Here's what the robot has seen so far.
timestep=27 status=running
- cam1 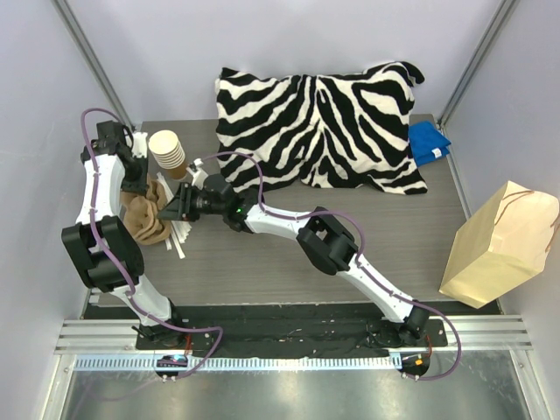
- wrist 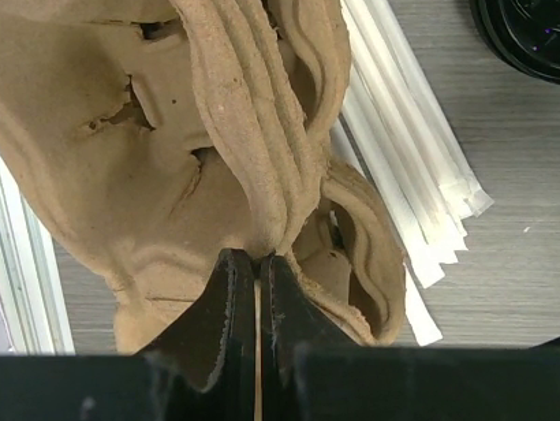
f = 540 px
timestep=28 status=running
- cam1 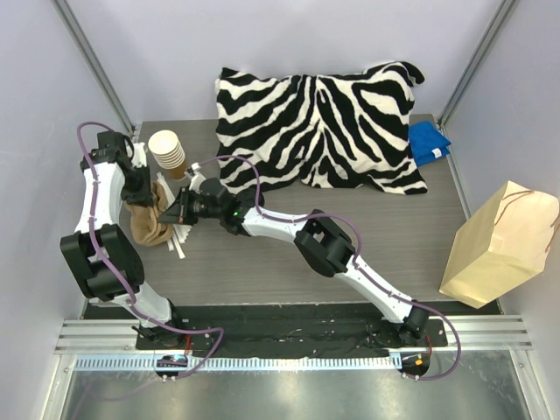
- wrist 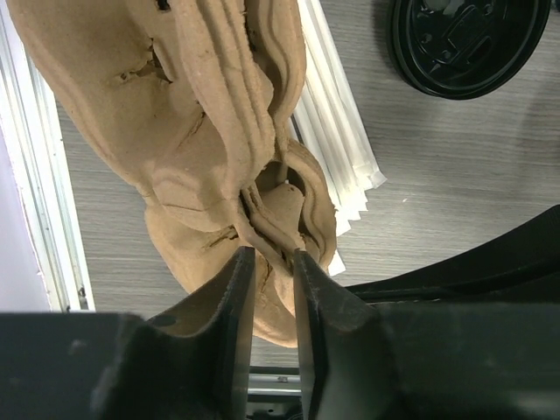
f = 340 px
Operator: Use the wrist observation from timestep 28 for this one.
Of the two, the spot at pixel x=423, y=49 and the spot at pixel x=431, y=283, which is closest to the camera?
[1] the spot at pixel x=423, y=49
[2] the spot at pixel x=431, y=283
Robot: 2
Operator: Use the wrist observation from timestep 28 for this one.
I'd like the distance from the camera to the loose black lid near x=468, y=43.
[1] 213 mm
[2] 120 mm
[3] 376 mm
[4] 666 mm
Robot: 1
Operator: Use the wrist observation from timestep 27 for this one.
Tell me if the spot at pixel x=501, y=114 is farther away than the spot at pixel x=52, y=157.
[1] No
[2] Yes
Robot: 2
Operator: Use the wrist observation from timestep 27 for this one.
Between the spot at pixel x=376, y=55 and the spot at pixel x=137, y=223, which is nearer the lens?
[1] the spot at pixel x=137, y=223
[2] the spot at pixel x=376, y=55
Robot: 1
